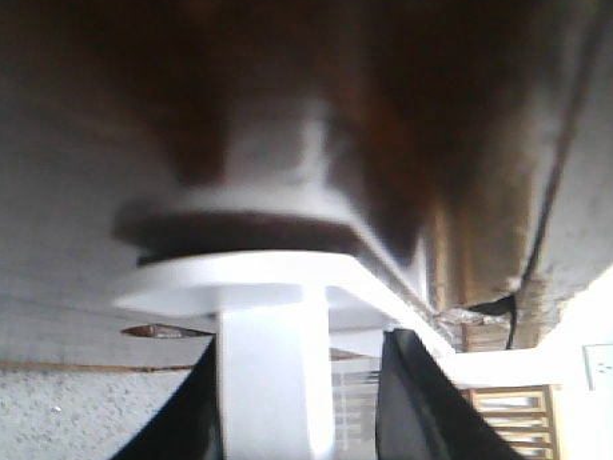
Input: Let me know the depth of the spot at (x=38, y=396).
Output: 30.1 centimetres.
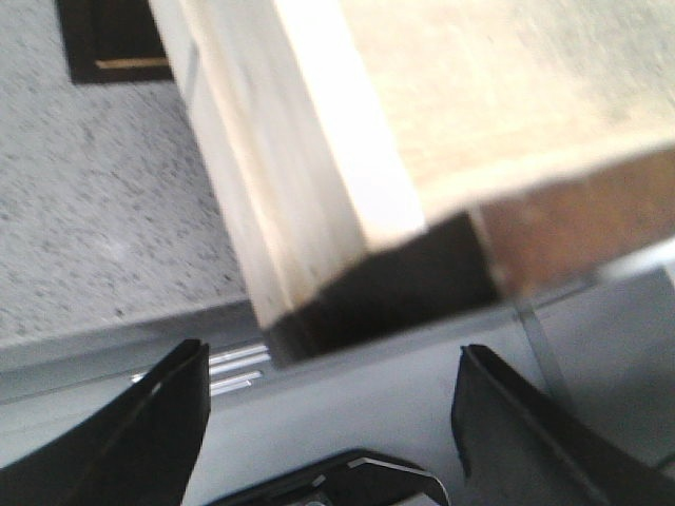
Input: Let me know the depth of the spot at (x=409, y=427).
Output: 97.4 centimetres.
